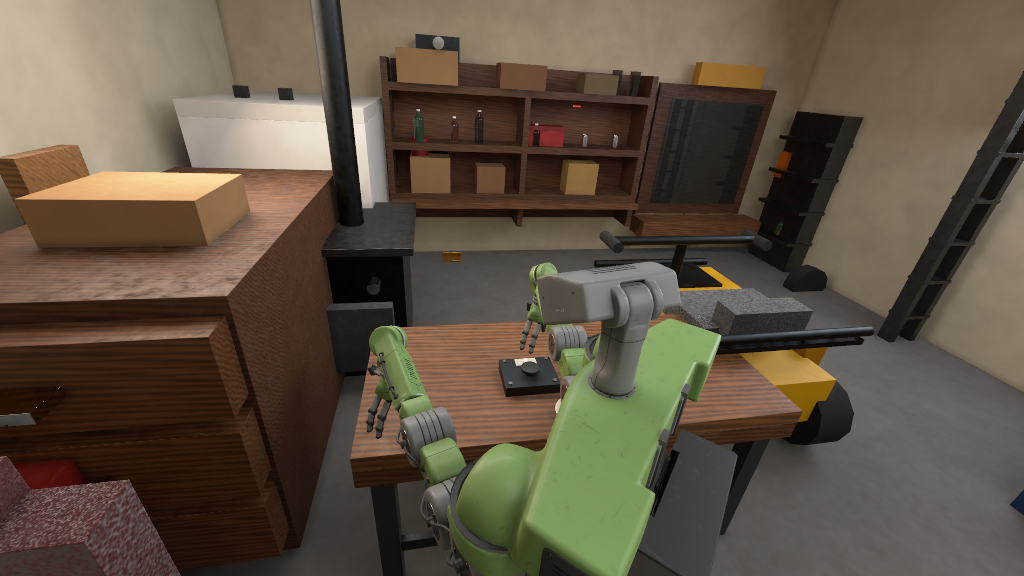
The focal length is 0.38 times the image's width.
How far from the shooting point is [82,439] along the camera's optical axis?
1.306 metres

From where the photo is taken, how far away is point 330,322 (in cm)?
249.6

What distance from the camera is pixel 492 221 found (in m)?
4.996

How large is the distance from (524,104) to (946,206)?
3934 millimetres

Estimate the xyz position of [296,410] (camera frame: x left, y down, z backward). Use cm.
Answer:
(98.2, 55.8, -187.3)

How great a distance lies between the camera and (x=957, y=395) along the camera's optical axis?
3.140 metres

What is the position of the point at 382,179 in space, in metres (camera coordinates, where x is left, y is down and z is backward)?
(1.222, -1.024, -3.880)

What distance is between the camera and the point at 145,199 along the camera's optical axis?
149.2 centimetres

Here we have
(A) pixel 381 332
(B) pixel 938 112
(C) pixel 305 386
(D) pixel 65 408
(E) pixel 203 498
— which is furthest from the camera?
(B) pixel 938 112

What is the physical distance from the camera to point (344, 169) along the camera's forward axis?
2.581 meters

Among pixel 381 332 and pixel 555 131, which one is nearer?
pixel 381 332

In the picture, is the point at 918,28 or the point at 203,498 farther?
the point at 918,28

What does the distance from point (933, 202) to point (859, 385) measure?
2.017 metres

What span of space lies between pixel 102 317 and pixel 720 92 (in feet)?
18.253

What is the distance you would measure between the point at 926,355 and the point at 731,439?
3.417 meters

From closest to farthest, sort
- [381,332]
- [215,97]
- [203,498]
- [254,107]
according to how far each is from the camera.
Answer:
[381,332]
[203,498]
[254,107]
[215,97]

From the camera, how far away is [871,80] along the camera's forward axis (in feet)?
13.938

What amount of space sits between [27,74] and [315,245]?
1.397m

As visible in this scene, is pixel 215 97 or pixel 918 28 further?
pixel 918 28

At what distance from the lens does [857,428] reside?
9.052 feet

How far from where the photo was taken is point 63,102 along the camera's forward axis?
6.728 feet

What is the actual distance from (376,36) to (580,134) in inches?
90.38

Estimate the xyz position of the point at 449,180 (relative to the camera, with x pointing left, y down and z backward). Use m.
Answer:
(0.652, -1.121, -4.288)
